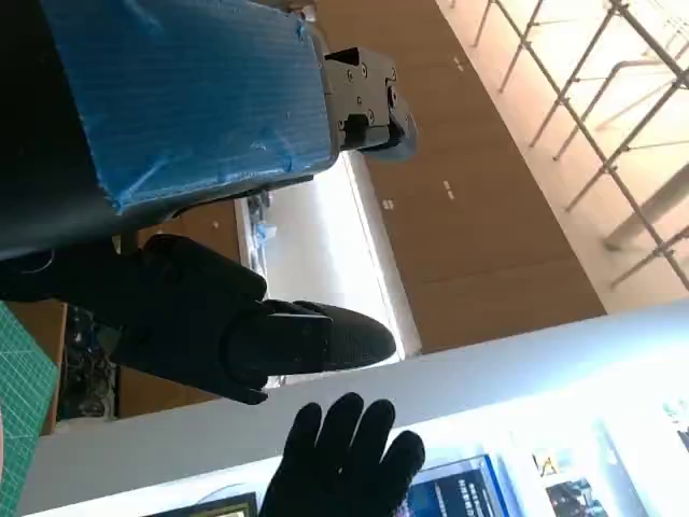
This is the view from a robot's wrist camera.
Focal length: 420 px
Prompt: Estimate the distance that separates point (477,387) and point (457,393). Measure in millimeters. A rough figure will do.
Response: 54

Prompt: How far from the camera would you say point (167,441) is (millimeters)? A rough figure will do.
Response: 914

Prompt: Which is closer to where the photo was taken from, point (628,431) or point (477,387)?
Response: point (477,387)

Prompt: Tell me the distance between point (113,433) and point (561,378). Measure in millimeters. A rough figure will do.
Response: 1047

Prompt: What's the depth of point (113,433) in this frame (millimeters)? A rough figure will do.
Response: 918

